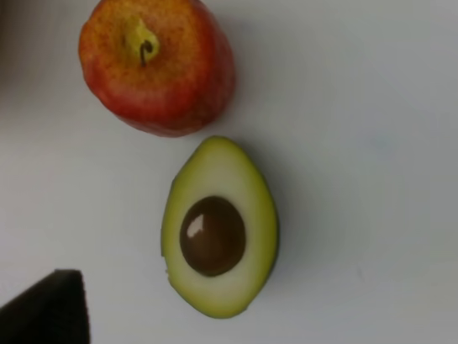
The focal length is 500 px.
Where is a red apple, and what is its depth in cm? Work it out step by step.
Position in the image: (157, 55)
Opposite edges: (95, 7), (223, 111)
Size in pixels = sqrt((223 - 95)^2 + (111 - 7)^2) = 165 px
Actual size ≈ 8.3 cm
Distance from the camera = focal length * actual size / size in pixels = 500 * 8.3 / 165 = 25.2 cm
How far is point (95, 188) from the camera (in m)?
0.312
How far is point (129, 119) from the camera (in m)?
0.252
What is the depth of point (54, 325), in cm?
10.8
